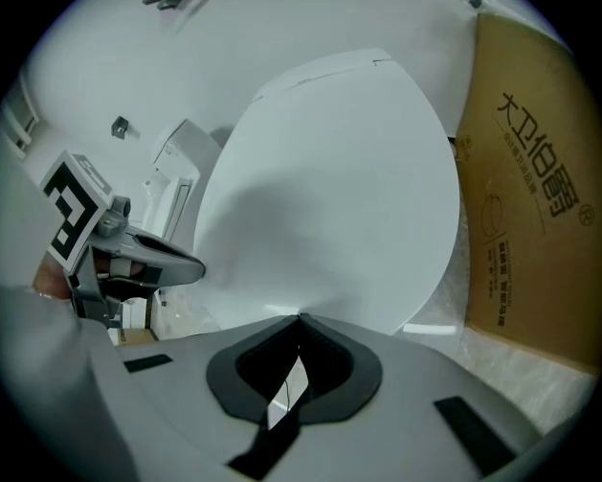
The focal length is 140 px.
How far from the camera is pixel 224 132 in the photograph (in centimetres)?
72.3

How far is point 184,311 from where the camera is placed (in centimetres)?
98.6

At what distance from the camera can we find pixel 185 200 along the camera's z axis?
562 millimetres

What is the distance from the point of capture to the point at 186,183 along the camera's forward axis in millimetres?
571

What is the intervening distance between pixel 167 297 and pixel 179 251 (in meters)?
1.79

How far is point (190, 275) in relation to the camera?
0.14 meters

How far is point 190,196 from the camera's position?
0.58m

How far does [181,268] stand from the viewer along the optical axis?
0.13 metres

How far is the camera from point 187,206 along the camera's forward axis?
56.9 cm

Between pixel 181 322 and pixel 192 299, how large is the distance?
1.085 feet

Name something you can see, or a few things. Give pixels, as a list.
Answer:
- lid (328,180)
- large cardboard box (529,180)

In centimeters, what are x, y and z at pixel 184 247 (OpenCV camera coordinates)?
(-56.4, 2.9, 58.9)

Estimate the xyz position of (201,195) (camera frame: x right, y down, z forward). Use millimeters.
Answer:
(-496, -233, 626)

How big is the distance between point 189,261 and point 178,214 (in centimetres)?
60.0
